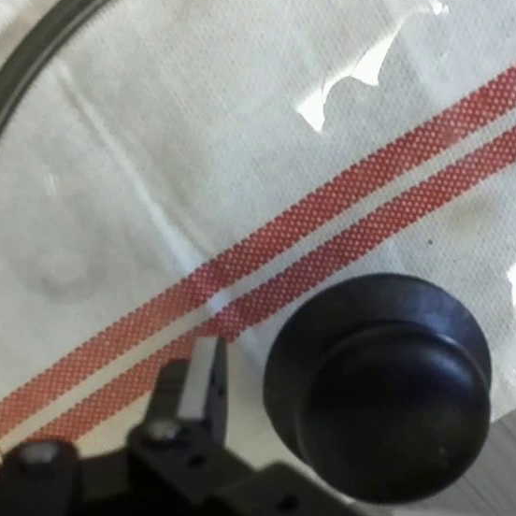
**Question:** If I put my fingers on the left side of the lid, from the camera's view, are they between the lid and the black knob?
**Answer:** no

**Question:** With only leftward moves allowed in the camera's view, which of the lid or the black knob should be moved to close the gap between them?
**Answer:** the black knob

